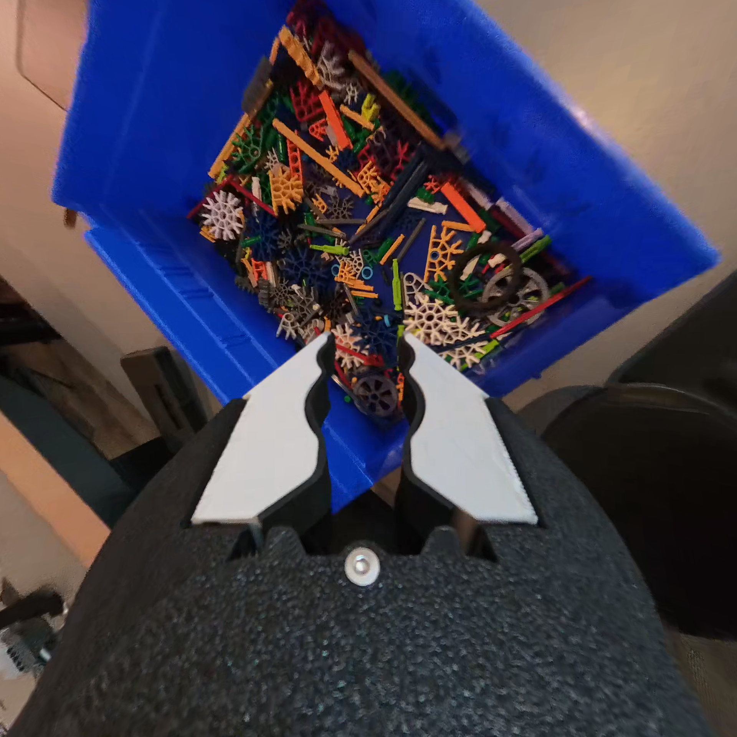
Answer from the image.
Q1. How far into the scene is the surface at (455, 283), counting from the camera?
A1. 20.6 centimeters

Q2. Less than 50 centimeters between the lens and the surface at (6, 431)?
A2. yes

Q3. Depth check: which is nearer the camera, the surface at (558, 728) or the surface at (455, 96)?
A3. the surface at (558, 728)

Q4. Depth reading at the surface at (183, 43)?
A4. 18.4 centimeters

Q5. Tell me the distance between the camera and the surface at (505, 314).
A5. 20.4 centimeters

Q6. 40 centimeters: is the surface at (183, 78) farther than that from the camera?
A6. no

